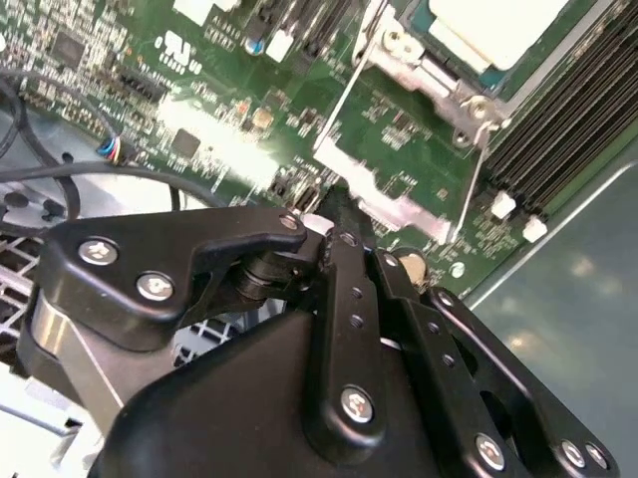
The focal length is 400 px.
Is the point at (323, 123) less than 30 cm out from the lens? Yep
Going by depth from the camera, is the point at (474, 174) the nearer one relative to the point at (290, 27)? Nope
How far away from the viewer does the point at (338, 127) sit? 17.5 cm
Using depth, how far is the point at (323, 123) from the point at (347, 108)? 1.3 cm
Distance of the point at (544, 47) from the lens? 15.6 cm
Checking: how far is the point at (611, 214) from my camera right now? 17.1 cm
